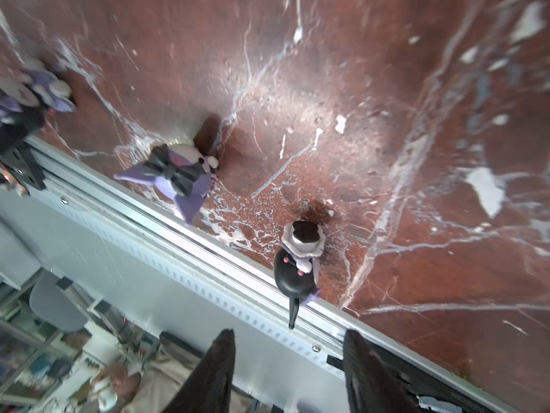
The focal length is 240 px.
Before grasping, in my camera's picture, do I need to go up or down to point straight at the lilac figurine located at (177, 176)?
up
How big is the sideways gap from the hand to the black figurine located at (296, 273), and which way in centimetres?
0.8 centimeters right
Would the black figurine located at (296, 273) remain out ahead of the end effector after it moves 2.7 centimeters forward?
yes
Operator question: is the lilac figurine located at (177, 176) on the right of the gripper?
no
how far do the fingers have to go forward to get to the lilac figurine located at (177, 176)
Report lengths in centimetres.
6.2 centimeters
